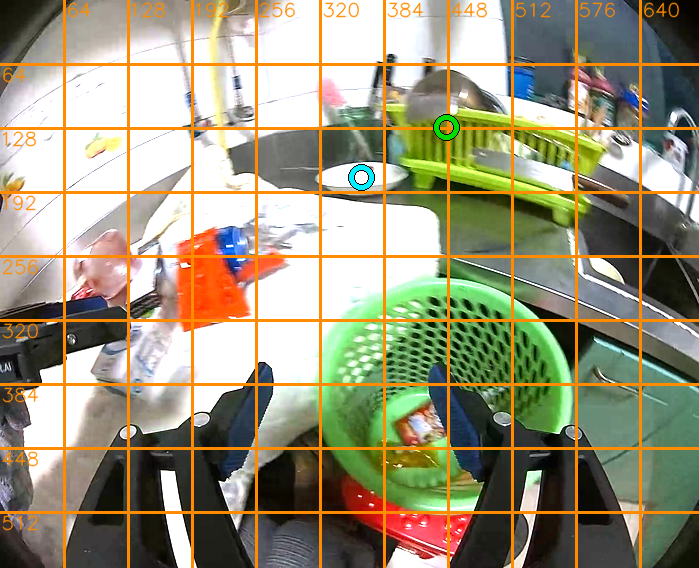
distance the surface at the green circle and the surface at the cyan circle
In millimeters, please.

Approx. 231 mm.

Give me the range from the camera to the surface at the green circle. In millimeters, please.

Approx. 389 mm.

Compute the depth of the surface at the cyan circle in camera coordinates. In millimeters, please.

Approx. 564 mm.

